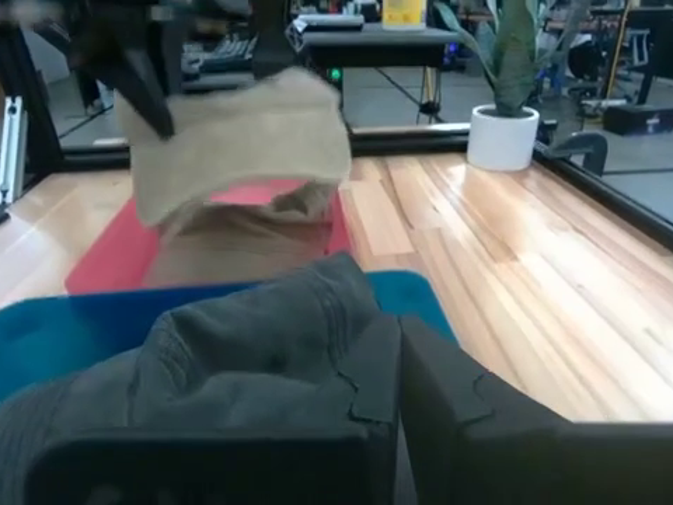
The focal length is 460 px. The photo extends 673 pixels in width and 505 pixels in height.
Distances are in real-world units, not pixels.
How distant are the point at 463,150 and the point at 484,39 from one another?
7.04 inches

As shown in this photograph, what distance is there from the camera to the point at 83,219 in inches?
21.57

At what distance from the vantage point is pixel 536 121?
2.074 ft

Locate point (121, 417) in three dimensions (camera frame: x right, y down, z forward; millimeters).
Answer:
(-87, 67, 188)

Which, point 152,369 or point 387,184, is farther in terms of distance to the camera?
point 387,184

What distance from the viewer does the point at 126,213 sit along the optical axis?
0.380 m

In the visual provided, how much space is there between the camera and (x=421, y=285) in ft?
0.928

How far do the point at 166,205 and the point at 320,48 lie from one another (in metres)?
0.825

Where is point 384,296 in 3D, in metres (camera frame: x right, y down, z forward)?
(0.031, 0.028, 0.289)

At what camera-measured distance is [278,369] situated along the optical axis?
8.38 inches

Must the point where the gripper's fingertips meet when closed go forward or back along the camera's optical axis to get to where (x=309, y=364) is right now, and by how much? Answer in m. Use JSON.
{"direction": "forward", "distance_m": 0.113}

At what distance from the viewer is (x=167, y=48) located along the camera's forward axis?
31.3cm

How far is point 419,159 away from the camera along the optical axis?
2.336ft

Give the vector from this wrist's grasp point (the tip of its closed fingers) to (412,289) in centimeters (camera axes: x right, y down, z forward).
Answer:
(3.3, 0.4, 17.7)

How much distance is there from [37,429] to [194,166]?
17.6 cm

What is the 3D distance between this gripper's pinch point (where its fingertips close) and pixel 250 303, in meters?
0.137

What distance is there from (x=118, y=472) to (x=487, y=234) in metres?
0.484

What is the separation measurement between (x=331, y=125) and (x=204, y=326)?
0.600ft

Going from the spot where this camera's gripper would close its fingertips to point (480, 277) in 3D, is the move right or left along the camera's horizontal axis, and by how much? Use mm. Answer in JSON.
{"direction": "right", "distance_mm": 117}

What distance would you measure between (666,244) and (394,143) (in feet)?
1.355

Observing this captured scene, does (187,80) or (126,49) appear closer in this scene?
(126,49)

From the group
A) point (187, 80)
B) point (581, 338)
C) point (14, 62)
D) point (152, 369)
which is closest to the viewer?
point (152, 369)

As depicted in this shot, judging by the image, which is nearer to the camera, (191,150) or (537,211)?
(191,150)

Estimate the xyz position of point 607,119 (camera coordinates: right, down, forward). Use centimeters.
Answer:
(239.7, -116.9, 388.5)

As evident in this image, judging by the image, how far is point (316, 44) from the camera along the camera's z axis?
1.005m

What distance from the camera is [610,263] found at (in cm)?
42.6

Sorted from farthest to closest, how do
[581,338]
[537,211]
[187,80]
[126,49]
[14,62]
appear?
[187,80] > [14,62] > [537,211] > [581,338] > [126,49]
